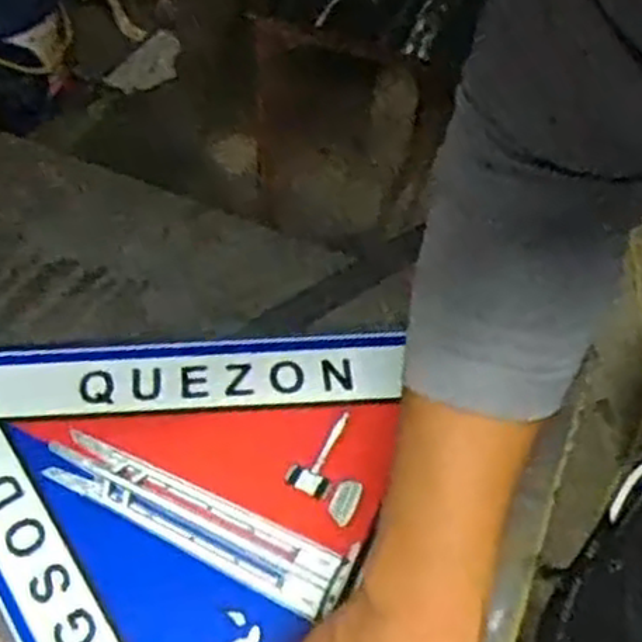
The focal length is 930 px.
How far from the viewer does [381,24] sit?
1253mm

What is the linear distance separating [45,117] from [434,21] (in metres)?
0.724

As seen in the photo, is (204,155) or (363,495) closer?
(363,495)

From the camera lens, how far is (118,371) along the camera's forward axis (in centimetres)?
60.0

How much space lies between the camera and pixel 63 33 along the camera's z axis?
1.476m

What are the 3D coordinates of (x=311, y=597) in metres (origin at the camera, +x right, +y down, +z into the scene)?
(-0.006, 0.156, 0.538)

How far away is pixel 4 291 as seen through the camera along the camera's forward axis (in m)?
0.694

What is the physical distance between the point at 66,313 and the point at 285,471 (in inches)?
9.12

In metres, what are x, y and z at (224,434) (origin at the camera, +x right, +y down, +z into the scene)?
(-0.061, 0.071, 0.583)

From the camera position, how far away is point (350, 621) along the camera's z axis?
450mm

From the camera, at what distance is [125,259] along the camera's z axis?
0.703 m

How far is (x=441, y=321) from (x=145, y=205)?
0.377 metres

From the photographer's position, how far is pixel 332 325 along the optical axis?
0.710m

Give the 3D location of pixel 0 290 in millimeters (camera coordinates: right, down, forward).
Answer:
(-245, -23, 693)

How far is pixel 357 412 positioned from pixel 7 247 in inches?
12.09

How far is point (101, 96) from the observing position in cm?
158.8

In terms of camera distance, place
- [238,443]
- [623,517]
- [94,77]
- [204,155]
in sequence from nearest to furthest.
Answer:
[623,517], [238,443], [94,77], [204,155]

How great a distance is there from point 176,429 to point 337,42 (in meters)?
0.814

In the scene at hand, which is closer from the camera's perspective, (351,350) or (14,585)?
(14,585)

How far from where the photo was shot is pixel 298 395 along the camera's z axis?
60.1cm

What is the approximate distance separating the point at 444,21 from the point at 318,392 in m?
0.686

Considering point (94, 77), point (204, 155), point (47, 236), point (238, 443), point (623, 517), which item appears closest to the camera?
point (623, 517)

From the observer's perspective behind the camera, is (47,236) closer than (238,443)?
No
